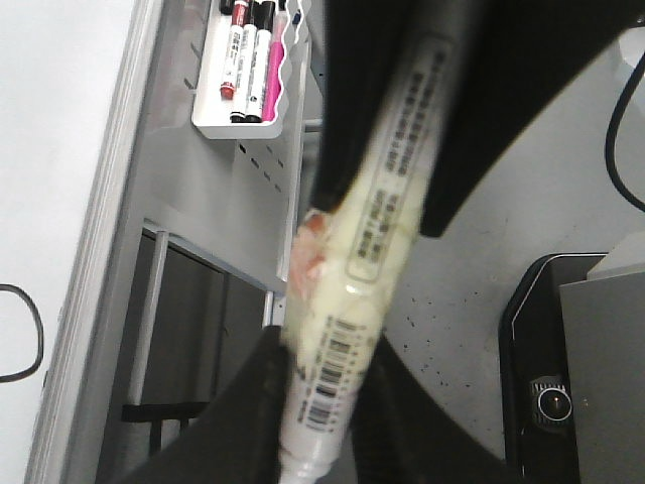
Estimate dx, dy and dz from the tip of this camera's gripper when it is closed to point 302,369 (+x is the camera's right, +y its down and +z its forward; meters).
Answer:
(-0.004, -0.004, -0.020)

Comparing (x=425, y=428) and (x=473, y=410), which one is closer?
(x=425, y=428)

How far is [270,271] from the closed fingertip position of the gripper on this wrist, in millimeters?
530

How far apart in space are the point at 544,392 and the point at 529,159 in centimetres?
51.9

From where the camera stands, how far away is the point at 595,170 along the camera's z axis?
1042 millimetres

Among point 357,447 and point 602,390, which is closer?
point 357,447

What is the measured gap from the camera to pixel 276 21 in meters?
0.506

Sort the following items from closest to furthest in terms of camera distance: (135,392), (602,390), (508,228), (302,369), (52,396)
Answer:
(302,369) < (52,396) < (135,392) < (602,390) < (508,228)

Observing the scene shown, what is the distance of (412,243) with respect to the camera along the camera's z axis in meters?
0.091

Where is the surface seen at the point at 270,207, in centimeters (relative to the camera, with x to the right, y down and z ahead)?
(-6.9, -1.9, 65.5)

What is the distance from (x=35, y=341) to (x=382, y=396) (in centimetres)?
24.5

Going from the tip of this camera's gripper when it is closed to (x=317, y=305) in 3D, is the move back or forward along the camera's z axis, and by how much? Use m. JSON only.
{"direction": "back", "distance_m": 0.023}

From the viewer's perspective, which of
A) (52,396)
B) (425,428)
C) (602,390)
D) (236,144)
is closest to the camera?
(425,428)

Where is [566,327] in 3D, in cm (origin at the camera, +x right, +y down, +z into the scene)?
(38.4, 16.6, 78.9)

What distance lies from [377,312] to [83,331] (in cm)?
24.1

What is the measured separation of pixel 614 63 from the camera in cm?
36.1

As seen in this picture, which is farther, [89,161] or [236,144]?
[236,144]

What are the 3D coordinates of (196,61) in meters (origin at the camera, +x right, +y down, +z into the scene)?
(-0.123, -0.156, 0.483)

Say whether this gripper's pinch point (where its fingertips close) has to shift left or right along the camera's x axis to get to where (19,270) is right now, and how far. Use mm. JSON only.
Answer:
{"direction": "left", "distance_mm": 160}

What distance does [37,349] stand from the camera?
265 mm

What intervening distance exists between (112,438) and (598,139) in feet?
3.512

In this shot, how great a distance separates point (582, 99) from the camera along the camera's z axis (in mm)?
1101

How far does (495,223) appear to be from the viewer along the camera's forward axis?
3.455 feet

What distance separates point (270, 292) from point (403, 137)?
589 mm

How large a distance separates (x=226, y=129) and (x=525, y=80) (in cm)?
41.5

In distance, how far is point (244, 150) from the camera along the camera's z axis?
584 millimetres

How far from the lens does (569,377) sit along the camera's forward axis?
0.769 metres
